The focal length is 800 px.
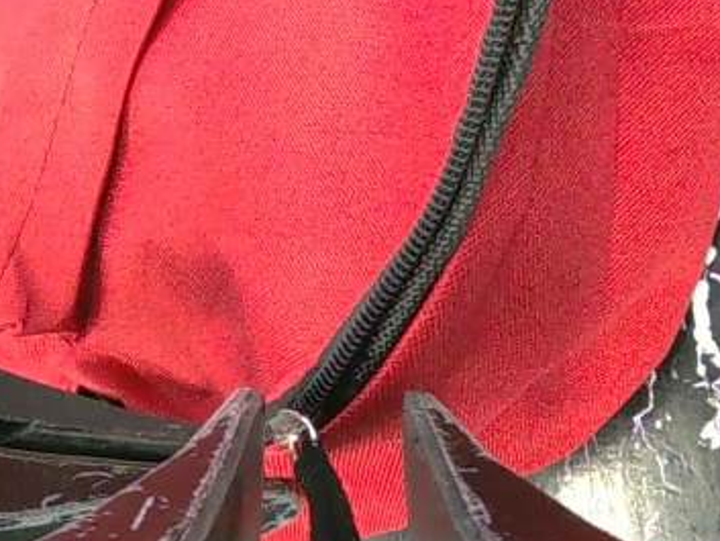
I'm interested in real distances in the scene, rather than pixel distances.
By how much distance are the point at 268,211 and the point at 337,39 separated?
4.8 cm

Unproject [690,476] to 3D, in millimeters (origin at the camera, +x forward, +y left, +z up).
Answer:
(224, -93, -58)

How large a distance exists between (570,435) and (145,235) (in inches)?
5.44

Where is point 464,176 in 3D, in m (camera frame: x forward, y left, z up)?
(0.143, -0.018, 0.017)

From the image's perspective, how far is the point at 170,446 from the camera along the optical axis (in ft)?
0.58

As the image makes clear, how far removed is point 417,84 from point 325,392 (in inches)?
3.41

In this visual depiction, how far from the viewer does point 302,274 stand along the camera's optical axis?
0.687 ft

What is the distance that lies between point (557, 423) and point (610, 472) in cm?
3.5

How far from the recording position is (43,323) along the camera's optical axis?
10.06 inches

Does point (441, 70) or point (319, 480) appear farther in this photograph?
point (441, 70)

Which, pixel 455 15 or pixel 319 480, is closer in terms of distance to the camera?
pixel 319 480

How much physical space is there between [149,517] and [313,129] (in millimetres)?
140

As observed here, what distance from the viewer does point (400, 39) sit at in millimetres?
203

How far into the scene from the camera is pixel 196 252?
23.1 cm

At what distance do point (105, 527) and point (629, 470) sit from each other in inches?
7.40

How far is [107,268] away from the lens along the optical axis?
253mm

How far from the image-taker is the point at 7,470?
14.5cm

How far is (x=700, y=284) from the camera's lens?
229mm

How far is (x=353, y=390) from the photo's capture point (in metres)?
0.15

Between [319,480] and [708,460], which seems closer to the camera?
[319,480]

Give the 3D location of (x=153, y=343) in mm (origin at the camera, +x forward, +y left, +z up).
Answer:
(241, 63, -22)
